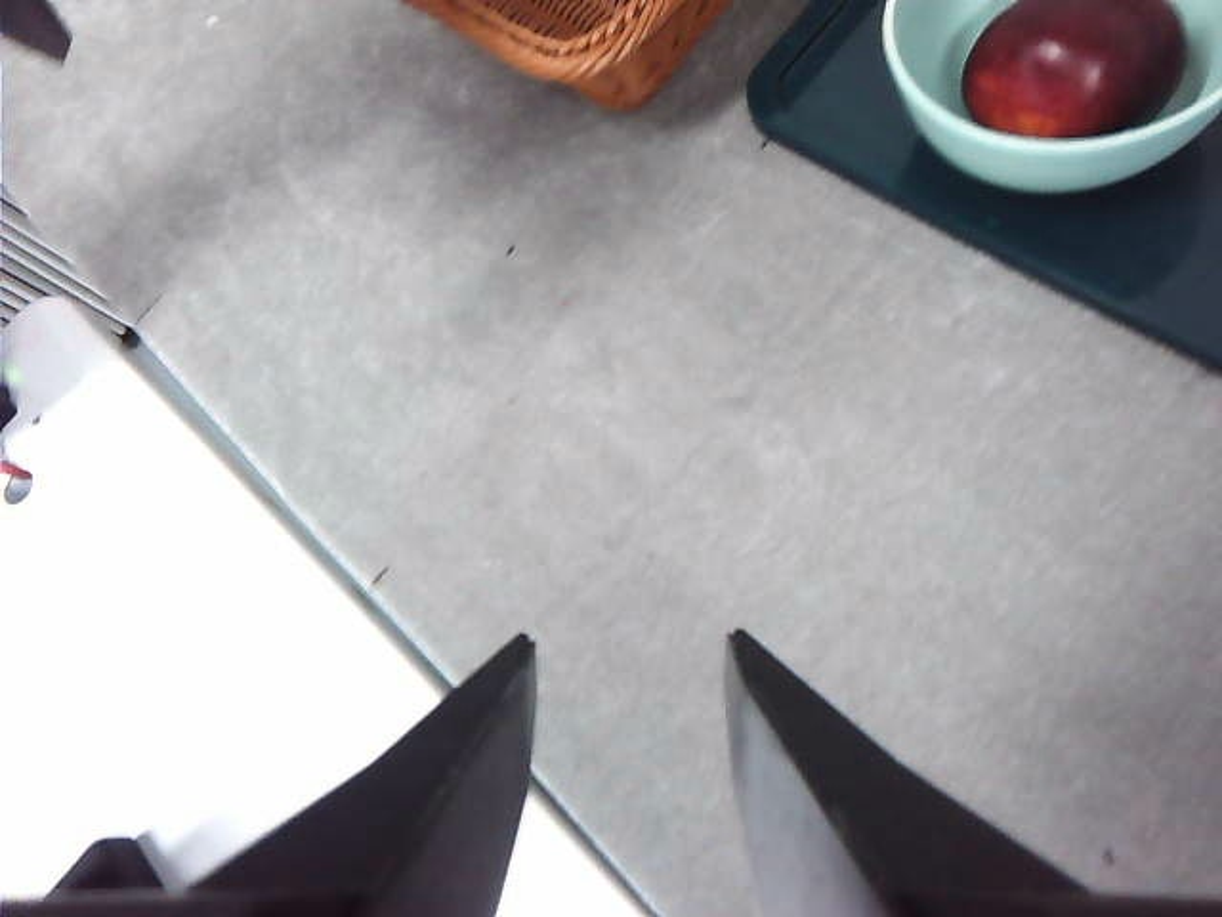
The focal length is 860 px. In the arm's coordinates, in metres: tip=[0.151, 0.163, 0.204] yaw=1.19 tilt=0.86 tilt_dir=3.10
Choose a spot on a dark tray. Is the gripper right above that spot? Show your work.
Dark tray: at (1127, 241)
Spot straight below the gripper: (825, 769)
Offset right in the picture: about 0.120 m
Offset up in the picture: about 0.173 m
Picture right, in the arm's axes = (cos(yaw), sin(yaw)) = (cos(1.19), sin(1.19)) = (0.372, 0.928)
Picture up, in the arm's axes = (-sin(yaw), cos(yaw)) = (-0.928, 0.372)
Move = offset right * picture right + offset up * picture up = 0.120 * (0.372, 0.928) + 0.173 * (-0.928, 0.372) = (-0.116, 0.176) m
Target = tip + move = (0.151, 0.163) + (-0.116, 0.176) = (0.035, 0.339) m
Distance to move = sqrt((-0.116)^2 + 0.176^2) = 0.211 m
Lined up (within 0.02 m)? 0.211 >= 0.02, so no
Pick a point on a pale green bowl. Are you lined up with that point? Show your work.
Pale green bowl: at (955, 136)
Spot straight below the gripper: (825, 769)
Offset right in the picture: about 0.067 m
Offset up in the picture: about 0.188 m
Picture right, in the arm's axes = (cos(yaw), sin(yaw)) = (cos(1.19), sin(1.19)) = (0.372, 0.928)
Picture up, in the arm's axes = (-sin(yaw), cos(yaw)) = (-0.928, 0.372)
Move = offset right * picture right + offset up * picture up = 0.067 * (0.372, 0.928) + 0.188 * (-0.928, 0.372) = (-0.150, 0.132) m
Target = tip + move = (0.151, 0.163) + (-0.150, 0.132) = (0.001, 0.295) m
Distance to move = sqrt((-0.150)^2 + 0.132^2) = 0.200 m
Lined up (within 0.02 m)? 0.200 >= 0.02, so no
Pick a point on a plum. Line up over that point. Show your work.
Plum: at (1074, 62)
Spot straight below the gripper: (825, 769)
Offset right in the picture: about 0.106 m
Offset up in the picture: about 0.207 m
Picture right, in the arm's axes = (cos(yaw), sin(yaw)) = (cos(1.19), sin(1.19)) = (0.372, 0.928)
Picture up, in the arm's axes = (-sin(yaw), cos(yaw)) = (-0.928, 0.372)
Move = offset right * picture right + offset up * picture up = 0.106 * (0.372, 0.928) + 0.207 * (-0.928, 0.372) = (-0.153, 0.175) m
Target = tip + move = (0.151, 0.163) + (-0.153, 0.175) = (-0.002, 0.338) m
Distance to move = sqrt((-0.153)^2 + 0.175^2) = 0.232 m
Lined up before the move (within 0.02 m)? 0.232 >= 0.02, so no
